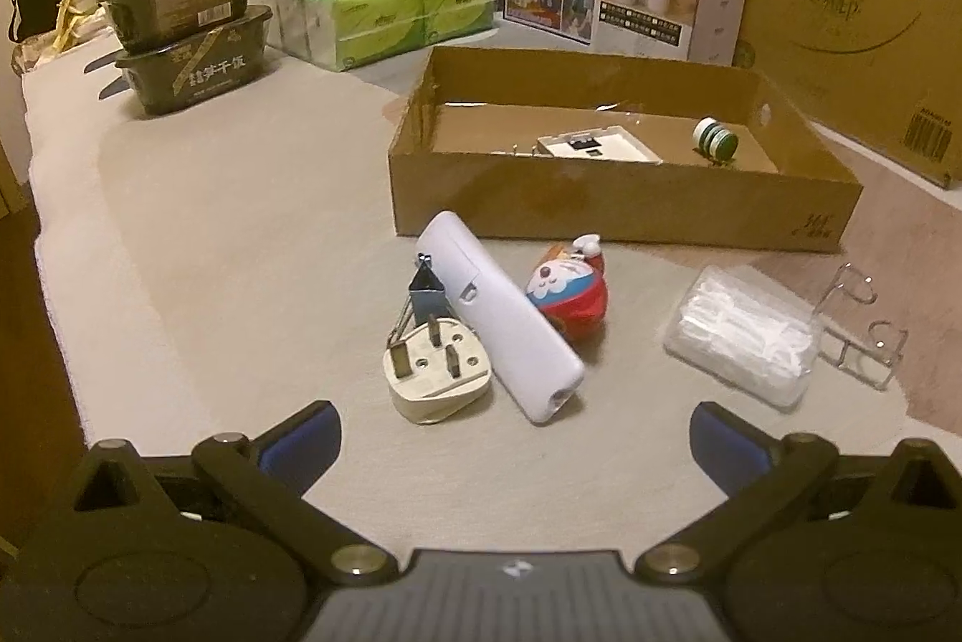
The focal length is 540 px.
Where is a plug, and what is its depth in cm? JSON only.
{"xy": [437, 370], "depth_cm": 25.6}
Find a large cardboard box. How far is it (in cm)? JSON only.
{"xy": [477, 104], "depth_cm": 51.0}
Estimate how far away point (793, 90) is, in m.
0.567
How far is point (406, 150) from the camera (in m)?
0.356
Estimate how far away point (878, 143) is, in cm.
51.7
